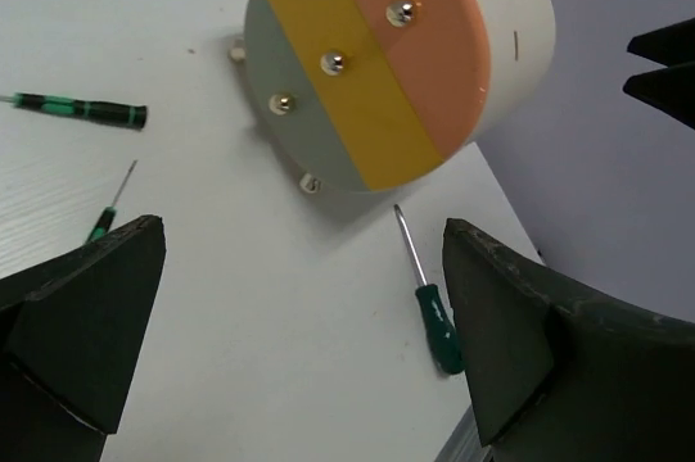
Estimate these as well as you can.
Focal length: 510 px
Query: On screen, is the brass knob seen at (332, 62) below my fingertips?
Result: No
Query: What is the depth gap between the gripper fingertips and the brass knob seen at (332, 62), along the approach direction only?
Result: 9.7 in
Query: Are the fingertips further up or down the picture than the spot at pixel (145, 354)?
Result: Up
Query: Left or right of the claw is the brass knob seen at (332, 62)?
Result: Right
